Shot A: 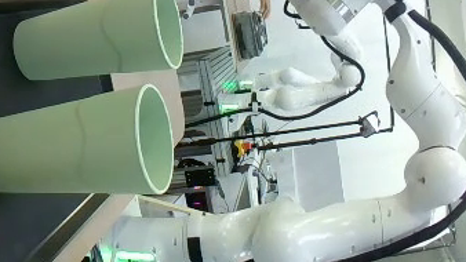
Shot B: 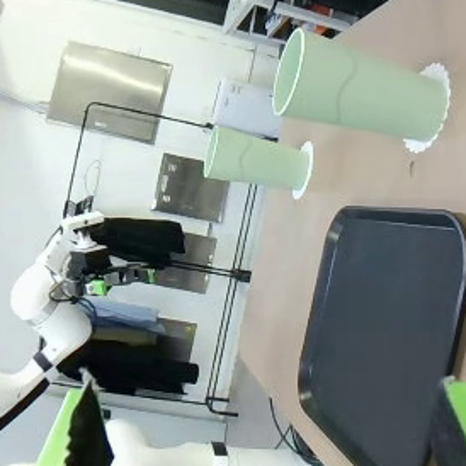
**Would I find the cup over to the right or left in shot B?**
Right

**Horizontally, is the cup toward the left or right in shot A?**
Left

